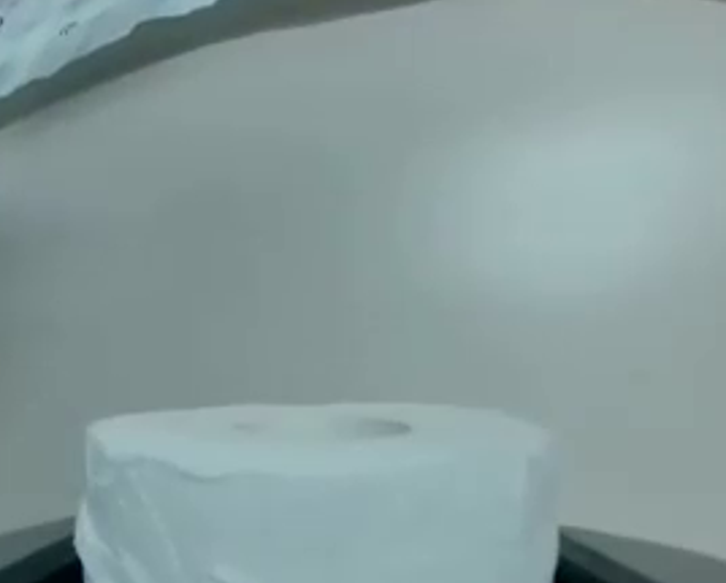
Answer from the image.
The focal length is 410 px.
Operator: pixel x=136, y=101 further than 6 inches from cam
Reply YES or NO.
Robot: YES
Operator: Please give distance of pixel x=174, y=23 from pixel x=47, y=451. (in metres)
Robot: roughly 0.292 metres
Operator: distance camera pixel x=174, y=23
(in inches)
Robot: roughly 9.7 inches
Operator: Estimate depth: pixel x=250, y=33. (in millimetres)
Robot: roughly 240 millimetres
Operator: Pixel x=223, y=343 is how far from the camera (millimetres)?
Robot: roughly 171 millimetres
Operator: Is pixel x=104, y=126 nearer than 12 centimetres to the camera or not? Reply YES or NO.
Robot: NO
